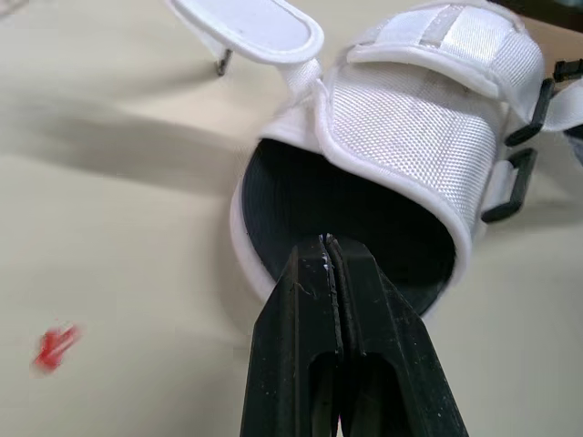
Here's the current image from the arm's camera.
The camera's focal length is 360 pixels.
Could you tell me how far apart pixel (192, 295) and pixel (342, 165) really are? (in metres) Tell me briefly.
A straight line from pixel (192, 295) to pixel (342, 165) would be 0.082 metres long.
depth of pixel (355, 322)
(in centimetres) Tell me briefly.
The range from the camera to pixel (355, 322) is 6.1 centimetres.
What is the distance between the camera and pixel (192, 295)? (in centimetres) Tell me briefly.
Pixel (192, 295) lies at roughly 14.7 centimetres from the camera.
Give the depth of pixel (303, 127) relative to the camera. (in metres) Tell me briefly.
Pixel (303, 127) has a depth from the camera of 0.130 metres.
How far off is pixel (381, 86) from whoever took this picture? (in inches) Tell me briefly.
The camera sees pixel (381, 86) at a depth of 4.9 inches.
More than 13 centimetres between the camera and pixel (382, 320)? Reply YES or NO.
NO.
